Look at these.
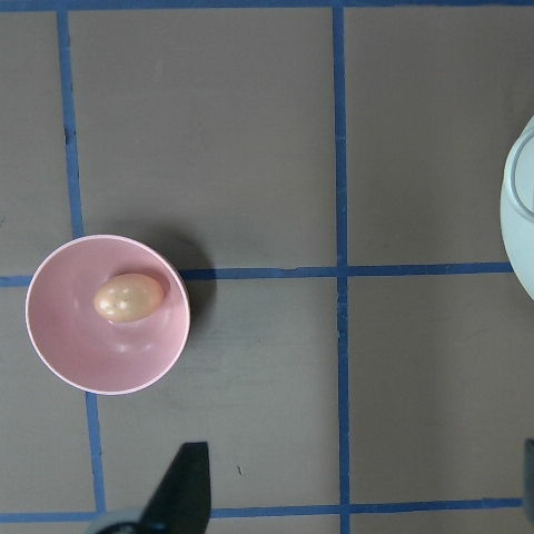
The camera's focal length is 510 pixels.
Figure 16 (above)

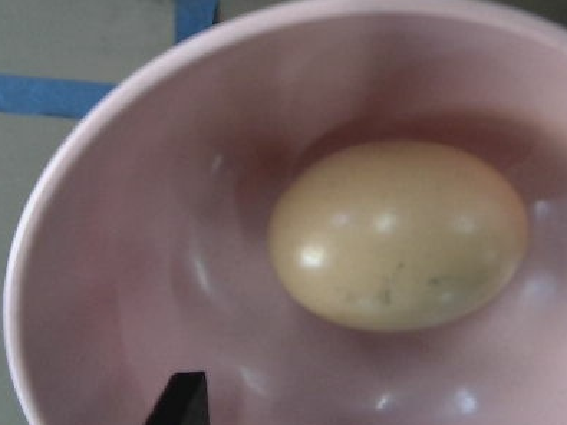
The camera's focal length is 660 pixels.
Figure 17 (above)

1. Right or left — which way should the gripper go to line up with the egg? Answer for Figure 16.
Left.
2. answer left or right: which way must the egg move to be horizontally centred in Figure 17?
Left.
